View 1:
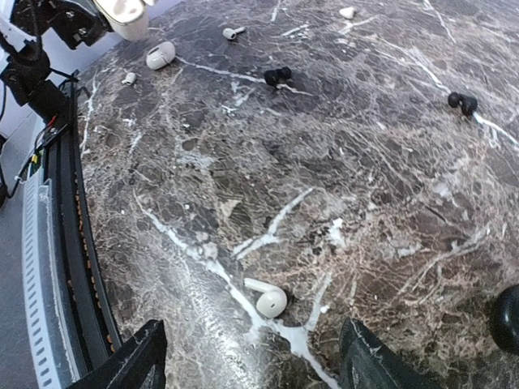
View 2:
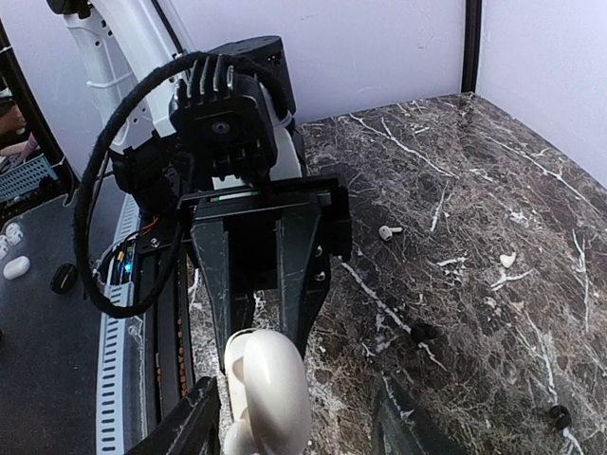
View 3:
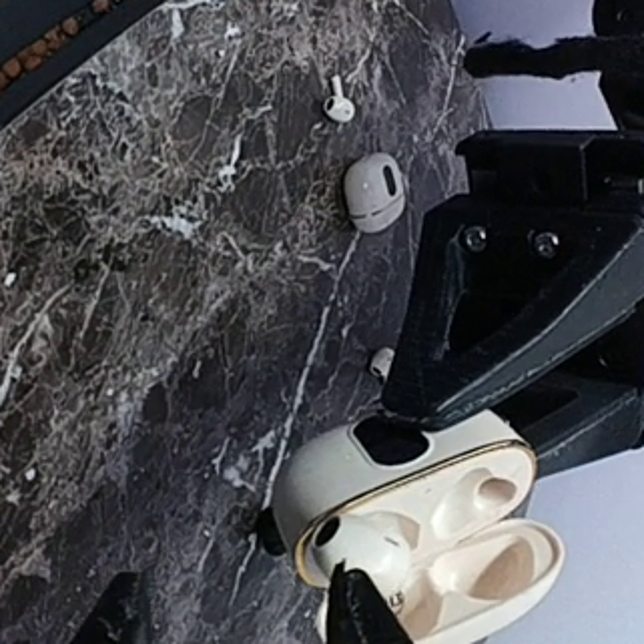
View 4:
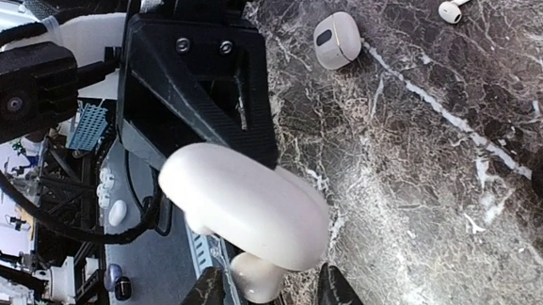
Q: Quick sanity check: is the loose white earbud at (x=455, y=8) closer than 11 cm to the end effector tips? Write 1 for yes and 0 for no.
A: 0
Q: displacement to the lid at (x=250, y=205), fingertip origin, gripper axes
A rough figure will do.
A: Left by 1 cm / up by 3 cm / back by 0 cm
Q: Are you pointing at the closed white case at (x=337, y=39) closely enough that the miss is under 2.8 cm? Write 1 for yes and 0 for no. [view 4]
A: 0
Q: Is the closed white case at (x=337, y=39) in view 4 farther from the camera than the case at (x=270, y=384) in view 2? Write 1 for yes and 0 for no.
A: 1
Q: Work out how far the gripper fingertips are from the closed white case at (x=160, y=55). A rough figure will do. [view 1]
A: 38 cm
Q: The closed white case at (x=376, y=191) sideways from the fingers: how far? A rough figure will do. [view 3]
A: Right by 8 cm
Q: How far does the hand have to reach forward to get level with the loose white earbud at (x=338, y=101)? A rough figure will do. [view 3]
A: 34 cm
